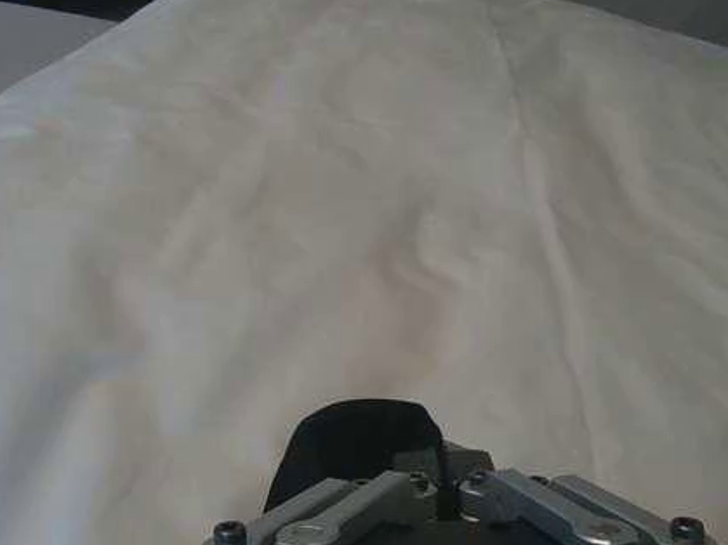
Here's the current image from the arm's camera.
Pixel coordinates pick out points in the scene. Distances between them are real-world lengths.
Distance (the point at (218, 254), the point at (575, 80)) ... 551 millimetres.
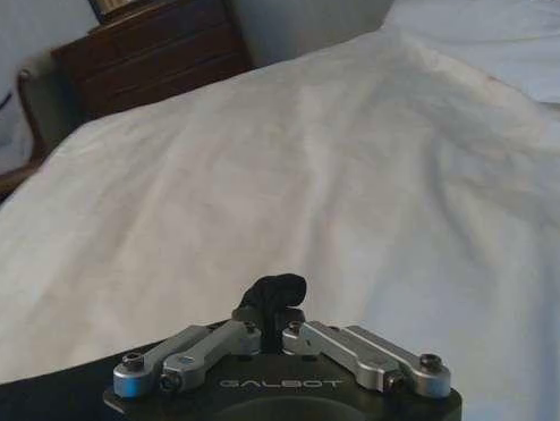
Distance (the point at (111, 66), the point at (312, 18)) ... 1411 millimetres.
